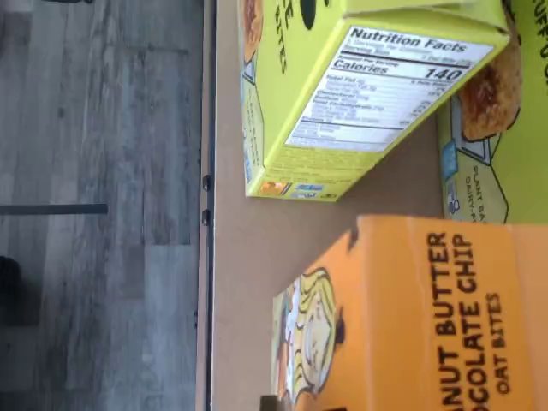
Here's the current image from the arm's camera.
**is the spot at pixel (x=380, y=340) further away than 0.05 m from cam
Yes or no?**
Yes

